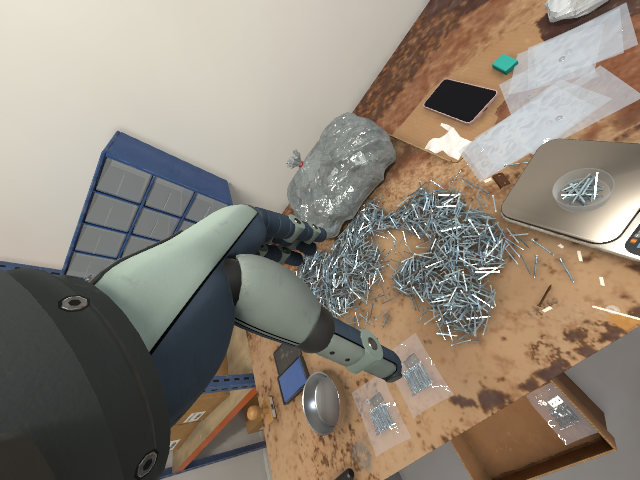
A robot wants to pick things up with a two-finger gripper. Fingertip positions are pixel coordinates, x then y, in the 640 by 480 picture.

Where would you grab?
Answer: [[377, 390], [392, 444]]

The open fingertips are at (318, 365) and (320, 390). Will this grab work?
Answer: Yes

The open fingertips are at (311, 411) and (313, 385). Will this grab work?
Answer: No

